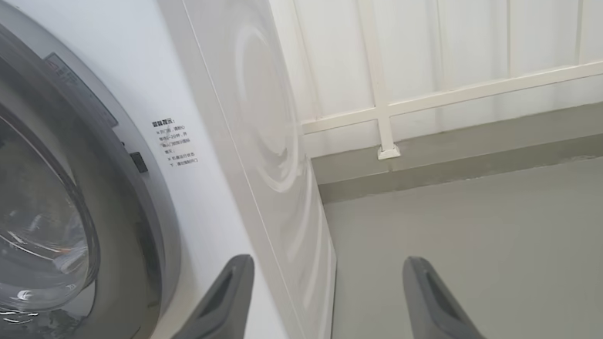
depth of the white railing at x=516, y=79 - 127.4 cm.
the spot at pixel x=134, y=308 z distance from camera - 41.5 cm.
the spot at pixel x=319, y=243 range from camera - 78.0 cm.
viewer distance to the spot at pixel x=365, y=92 - 138.5 cm.
the spot at pixel x=475, y=73 distance from viewpoint - 131.6 cm.
